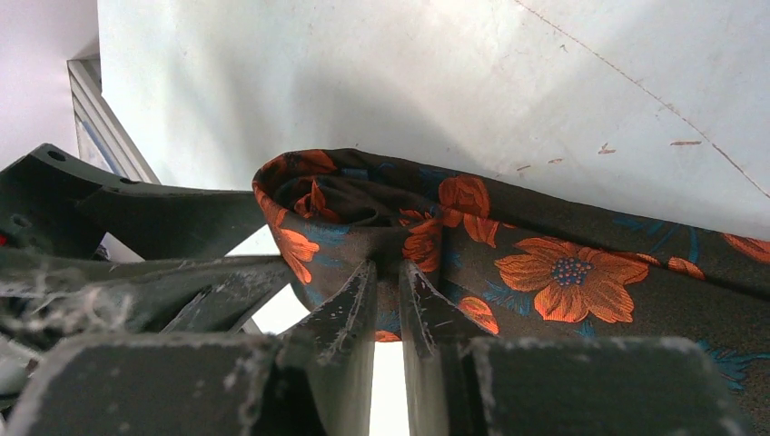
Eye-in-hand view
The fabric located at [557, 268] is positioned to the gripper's right.
